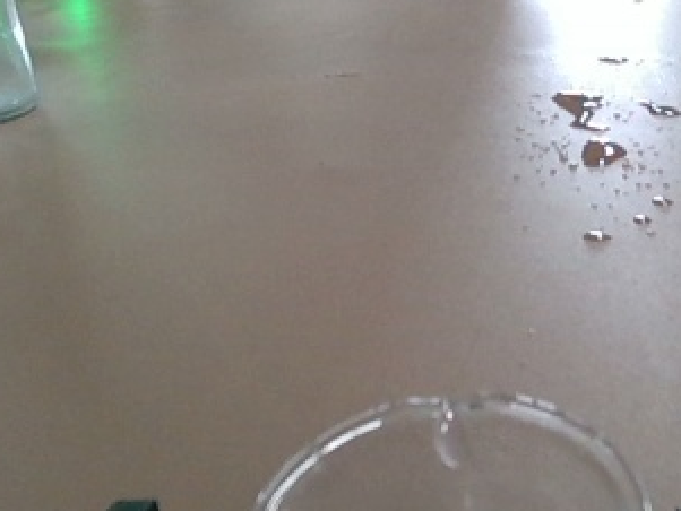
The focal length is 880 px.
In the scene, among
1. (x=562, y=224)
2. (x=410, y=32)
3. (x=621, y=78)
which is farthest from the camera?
(x=410, y=32)

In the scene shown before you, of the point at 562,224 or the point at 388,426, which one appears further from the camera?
the point at 562,224

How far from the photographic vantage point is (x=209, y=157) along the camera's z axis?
0.431 metres

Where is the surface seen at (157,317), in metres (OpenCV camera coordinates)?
(-0.057, 0.019, 0.291)

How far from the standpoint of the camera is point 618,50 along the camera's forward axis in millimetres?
548

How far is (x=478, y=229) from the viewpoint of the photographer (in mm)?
322

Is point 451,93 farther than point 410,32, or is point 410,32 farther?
point 410,32

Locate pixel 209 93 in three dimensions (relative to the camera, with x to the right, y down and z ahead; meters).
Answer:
(-0.077, -0.098, 0.540)

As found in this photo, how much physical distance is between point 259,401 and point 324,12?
1.885ft

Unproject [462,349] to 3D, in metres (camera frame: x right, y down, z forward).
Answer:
(0.035, 0.027, 0.251)

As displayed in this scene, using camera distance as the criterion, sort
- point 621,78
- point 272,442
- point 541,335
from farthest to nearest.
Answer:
point 621,78
point 541,335
point 272,442

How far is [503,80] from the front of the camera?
0.508m

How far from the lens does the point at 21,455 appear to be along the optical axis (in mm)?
233

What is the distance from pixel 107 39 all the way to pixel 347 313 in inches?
20.51

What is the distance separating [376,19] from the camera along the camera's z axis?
708 mm

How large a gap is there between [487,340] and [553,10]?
20.12 inches

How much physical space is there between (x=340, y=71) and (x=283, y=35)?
0.451ft

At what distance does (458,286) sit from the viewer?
11.22 inches

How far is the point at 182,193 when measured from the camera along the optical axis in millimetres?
389

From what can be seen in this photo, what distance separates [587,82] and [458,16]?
0.230 metres

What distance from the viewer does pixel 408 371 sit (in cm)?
24.4

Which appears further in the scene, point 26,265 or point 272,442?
point 26,265

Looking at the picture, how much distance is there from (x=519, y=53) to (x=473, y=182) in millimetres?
232
